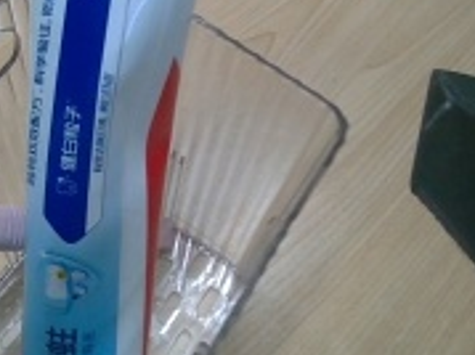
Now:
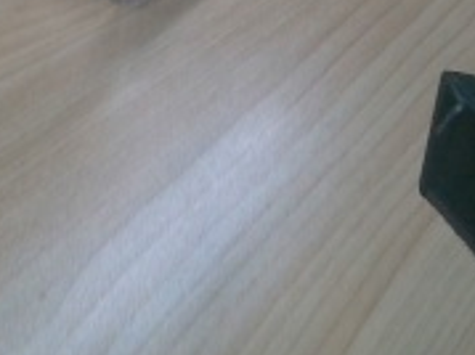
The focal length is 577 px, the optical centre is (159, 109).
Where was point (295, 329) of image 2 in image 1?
out of view
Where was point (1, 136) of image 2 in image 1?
out of view
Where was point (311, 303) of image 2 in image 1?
out of view
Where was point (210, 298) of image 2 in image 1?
out of view
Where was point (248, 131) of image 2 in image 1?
out of view
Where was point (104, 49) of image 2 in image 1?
out of view
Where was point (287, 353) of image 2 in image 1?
out of view
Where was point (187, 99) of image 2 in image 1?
out of view
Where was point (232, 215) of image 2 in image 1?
out of view
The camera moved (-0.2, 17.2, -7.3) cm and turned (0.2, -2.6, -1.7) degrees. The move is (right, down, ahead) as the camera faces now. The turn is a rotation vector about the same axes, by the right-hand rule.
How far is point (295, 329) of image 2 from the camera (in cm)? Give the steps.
Match in image 1: out of view, so can't triangulate
Depth by eye ≈ 17.5 cm
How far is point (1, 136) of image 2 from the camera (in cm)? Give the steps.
Match in image 1: out of view, so can't triangulate
Depth by eye ≈ 21.0 cm
